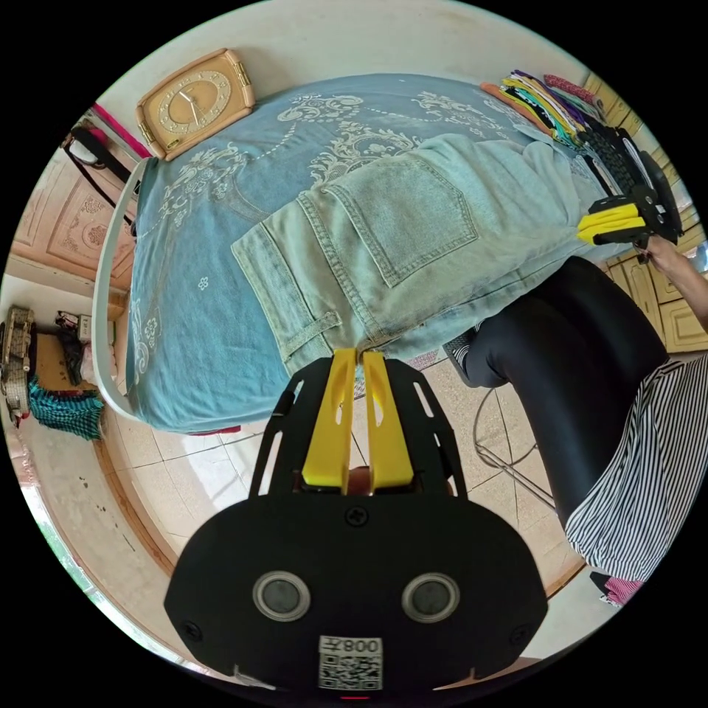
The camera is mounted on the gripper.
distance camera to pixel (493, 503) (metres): 0.66
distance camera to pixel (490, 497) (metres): 0.66
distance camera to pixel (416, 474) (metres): 0.06
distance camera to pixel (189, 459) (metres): 0.70
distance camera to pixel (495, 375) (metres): 0.30
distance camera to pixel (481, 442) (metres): 0.65
